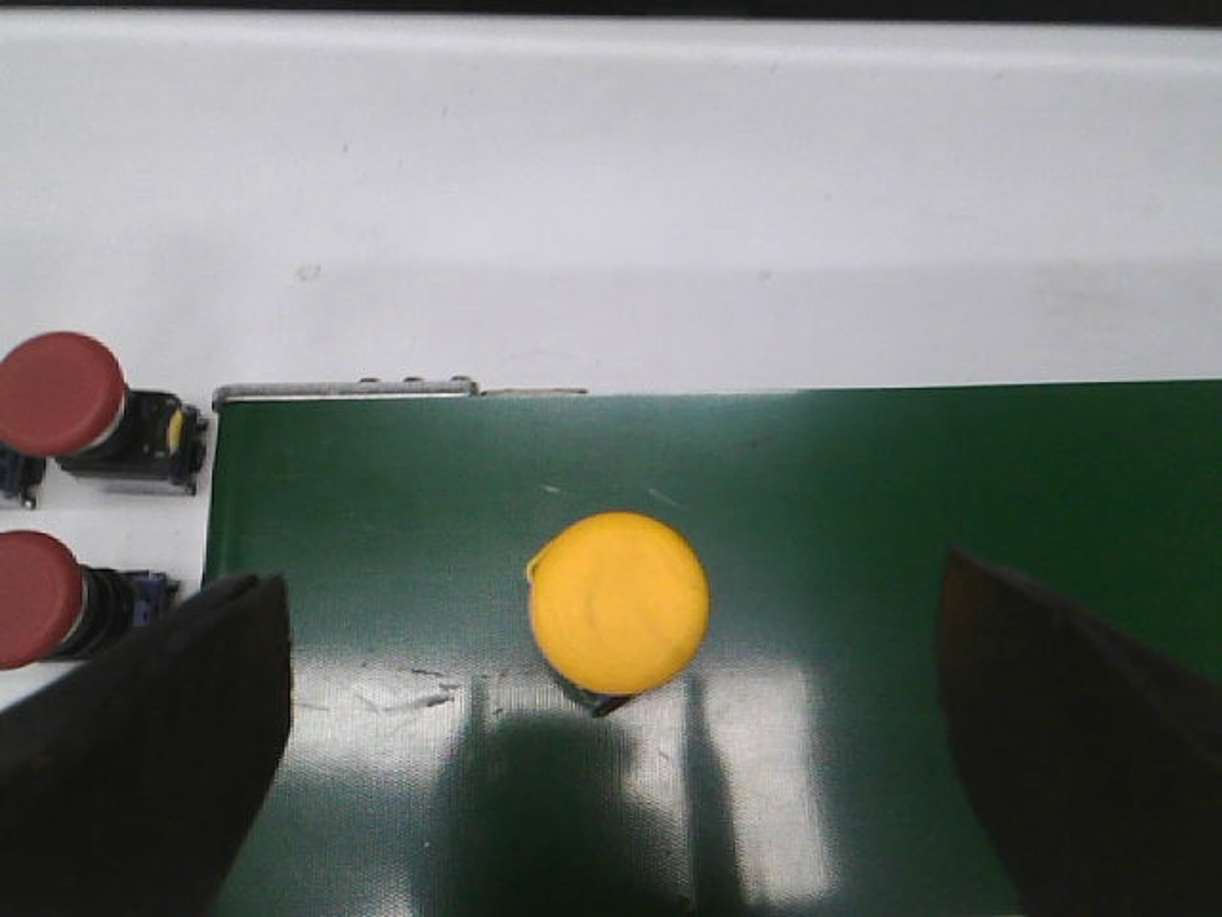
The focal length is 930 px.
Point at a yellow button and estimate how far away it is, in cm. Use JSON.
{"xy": [617, 583], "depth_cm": 19.6}
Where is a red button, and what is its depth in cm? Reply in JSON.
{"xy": [62, 381], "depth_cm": 27.4}
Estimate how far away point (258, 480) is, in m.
0.271
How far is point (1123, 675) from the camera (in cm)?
7.5
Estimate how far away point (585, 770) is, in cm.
25.1
